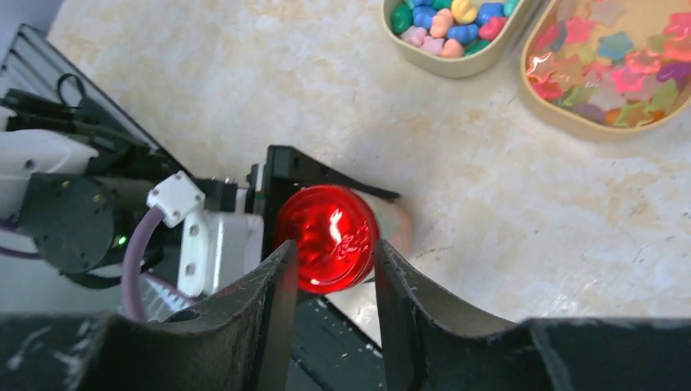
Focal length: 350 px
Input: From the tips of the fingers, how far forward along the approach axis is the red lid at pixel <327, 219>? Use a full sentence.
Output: Along where the gripper points, the separation between its tips and the red lid at pixel <327, 219> is 41 millimeters.
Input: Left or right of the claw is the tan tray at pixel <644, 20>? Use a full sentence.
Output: To reach the tan tray at pixel <644, 20>, the hand has to go right.
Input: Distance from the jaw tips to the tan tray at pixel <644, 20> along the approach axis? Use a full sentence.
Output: The along-axis distance from the fingertips to the tan tray at pixel <644, 20> works out to 176 millimeters.
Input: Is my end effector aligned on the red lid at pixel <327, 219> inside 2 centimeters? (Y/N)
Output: N.
